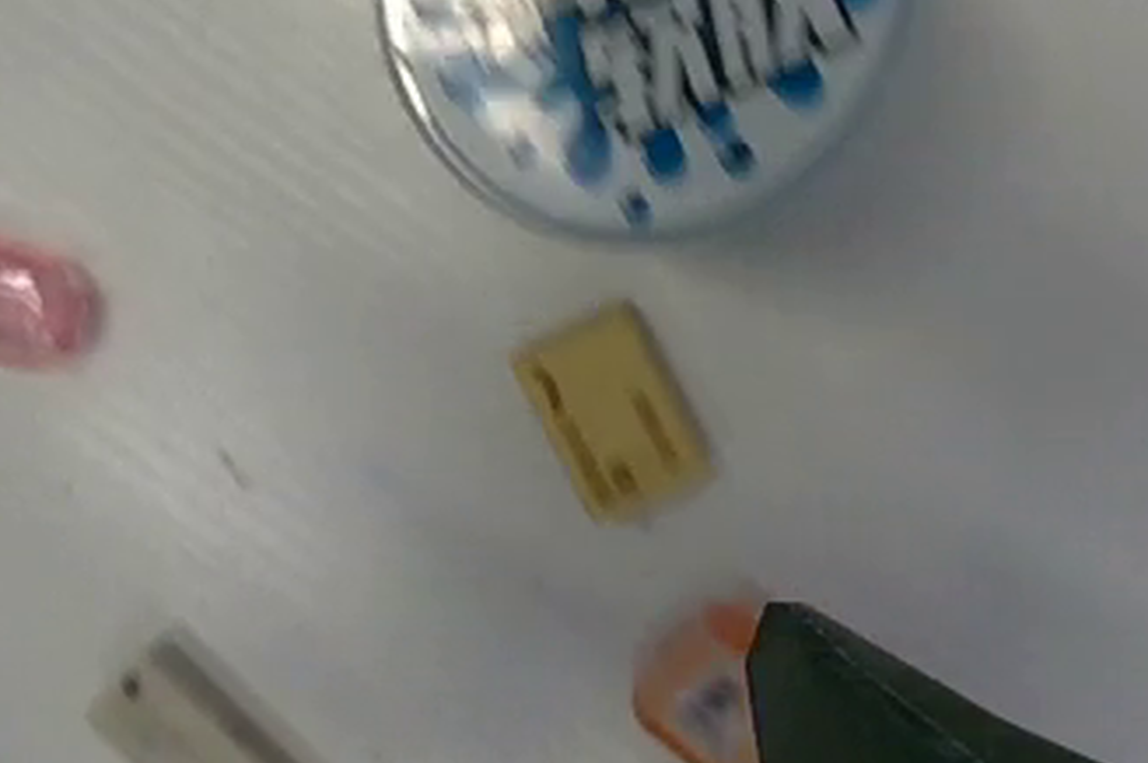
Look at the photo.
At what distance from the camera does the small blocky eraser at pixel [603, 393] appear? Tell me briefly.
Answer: That's 9 in.
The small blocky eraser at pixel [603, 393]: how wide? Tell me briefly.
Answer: I'd say 1 in.
